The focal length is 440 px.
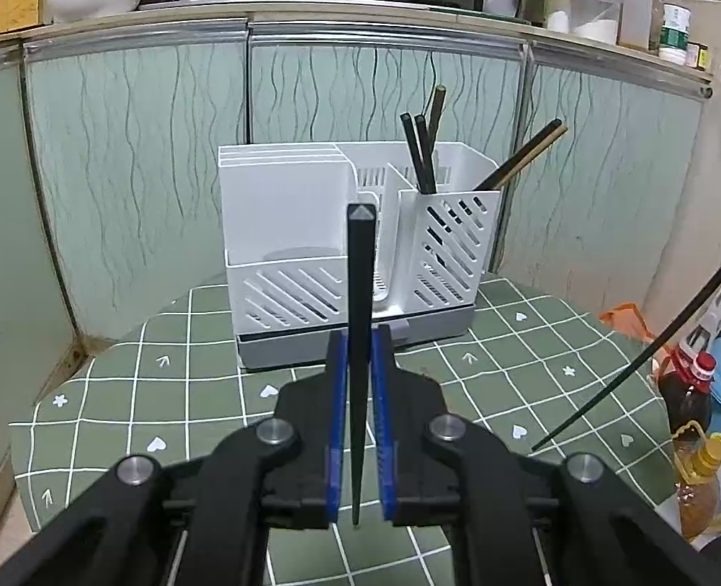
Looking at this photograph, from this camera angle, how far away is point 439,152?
1.385 feet

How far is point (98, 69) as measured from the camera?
1.909ft

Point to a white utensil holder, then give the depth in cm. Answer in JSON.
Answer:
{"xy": [284, 223], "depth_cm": 35.0}

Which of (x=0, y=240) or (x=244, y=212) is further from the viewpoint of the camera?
(x=0, y=240)

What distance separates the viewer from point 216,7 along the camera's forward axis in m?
0.554

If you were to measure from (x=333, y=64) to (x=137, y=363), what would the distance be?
0.511 metres

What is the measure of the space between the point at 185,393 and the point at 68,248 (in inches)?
24.90

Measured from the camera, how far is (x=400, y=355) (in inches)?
16.86

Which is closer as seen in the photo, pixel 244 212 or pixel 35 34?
pixel 244 212

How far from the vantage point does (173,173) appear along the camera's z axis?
700 mm

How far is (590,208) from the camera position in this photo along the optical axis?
75.5 cm

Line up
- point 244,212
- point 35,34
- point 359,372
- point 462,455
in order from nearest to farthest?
point 462,455 → point 359,372 → point 244,212 → point 35,34

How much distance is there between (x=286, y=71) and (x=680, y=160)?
2.577ft

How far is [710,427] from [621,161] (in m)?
0.550

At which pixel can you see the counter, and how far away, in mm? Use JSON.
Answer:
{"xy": [183, 381], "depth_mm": 372}

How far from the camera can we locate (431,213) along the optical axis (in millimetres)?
362

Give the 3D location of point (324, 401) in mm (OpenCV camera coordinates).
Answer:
(-8, 24, 94)

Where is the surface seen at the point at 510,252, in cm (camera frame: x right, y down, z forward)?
(28.2, -7.1, 79.9)

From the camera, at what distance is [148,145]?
66.7 cm
